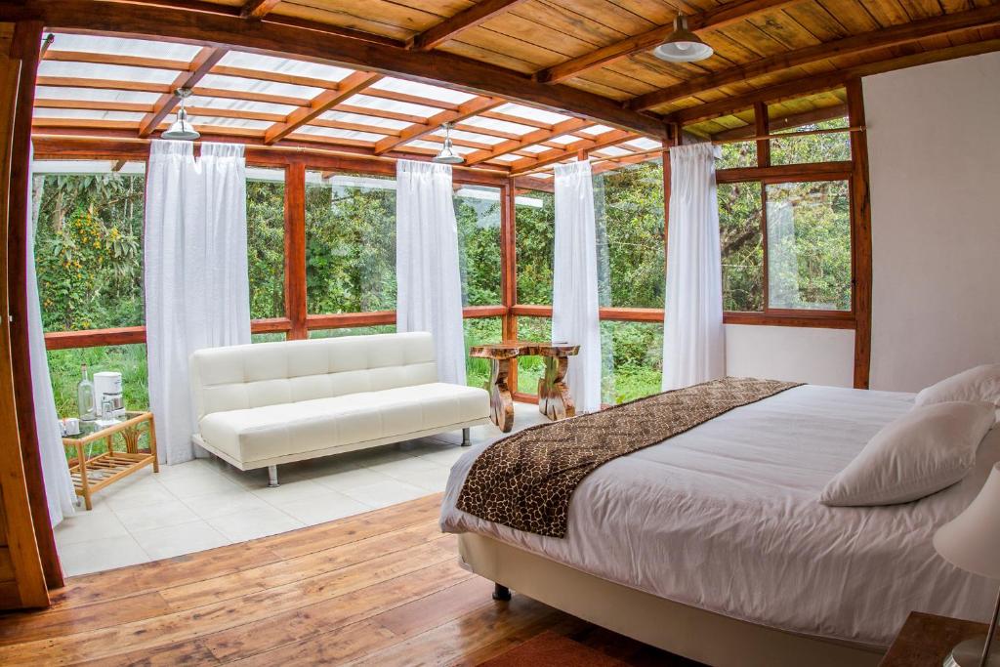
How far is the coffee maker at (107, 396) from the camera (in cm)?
442.6
